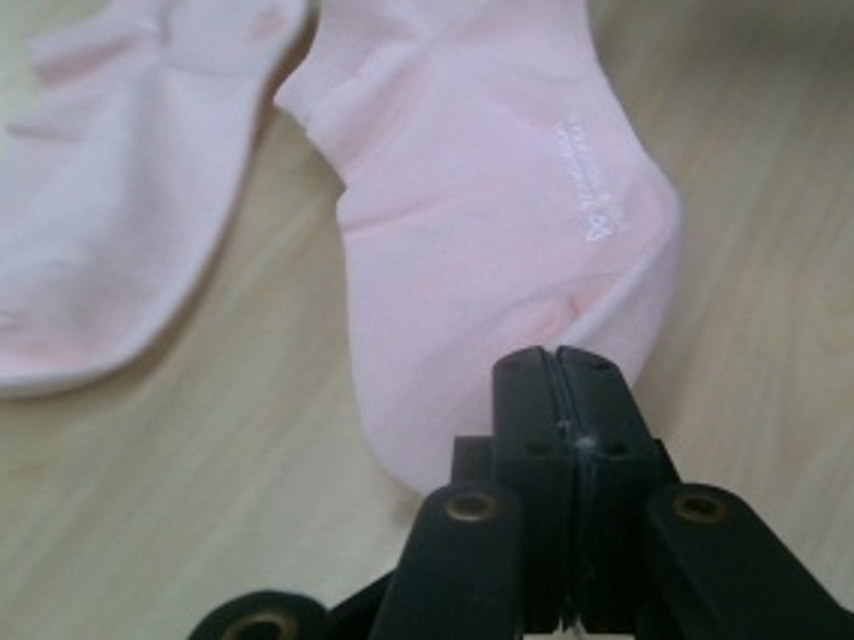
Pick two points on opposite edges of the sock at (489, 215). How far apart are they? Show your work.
Real size ≈ 8.7 cm
Edge pixels: (346, 254), (657, 170)
Apparent size = √((657 - 346)² + (254 - 170)²) = 322 px
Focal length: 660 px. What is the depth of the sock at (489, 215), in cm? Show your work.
Depth = focal length × real size / apparent size = 660 × 8.7 / 322 = 17.8 cm
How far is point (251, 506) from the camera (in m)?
0.16
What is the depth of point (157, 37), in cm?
24.0
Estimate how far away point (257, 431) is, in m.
0.17
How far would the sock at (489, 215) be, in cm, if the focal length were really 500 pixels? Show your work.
Depth = focal length × real size / apparent size = 500 × 8.7 / 322 = 13.5 cm
